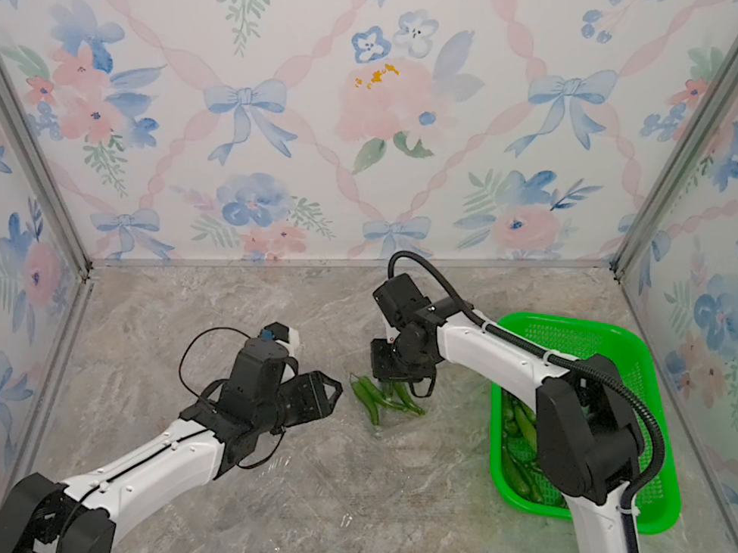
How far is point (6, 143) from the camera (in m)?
0.99
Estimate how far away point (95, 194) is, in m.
1.12
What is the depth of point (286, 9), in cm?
87.2
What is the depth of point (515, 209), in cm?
115.9
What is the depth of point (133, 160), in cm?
107.1
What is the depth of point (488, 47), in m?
0.91
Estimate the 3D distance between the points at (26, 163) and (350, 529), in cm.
85.3
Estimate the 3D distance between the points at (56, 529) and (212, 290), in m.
0.74
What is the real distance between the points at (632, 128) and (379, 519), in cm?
82.1
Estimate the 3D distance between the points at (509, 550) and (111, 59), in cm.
99.9
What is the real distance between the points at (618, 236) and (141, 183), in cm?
100.4
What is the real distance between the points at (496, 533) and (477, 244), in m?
0.62
